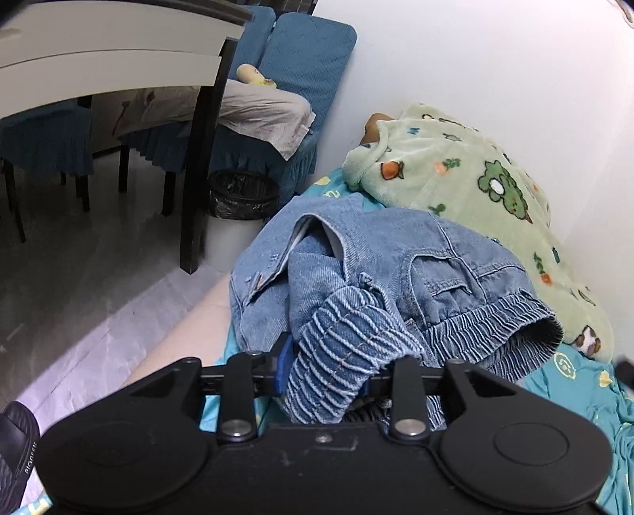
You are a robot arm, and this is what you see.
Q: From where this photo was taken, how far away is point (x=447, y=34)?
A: 79.3 centimetres
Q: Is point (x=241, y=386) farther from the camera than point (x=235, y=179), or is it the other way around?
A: Point (x=235, y=179)
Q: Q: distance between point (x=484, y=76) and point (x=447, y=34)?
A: 22.1 centimetres
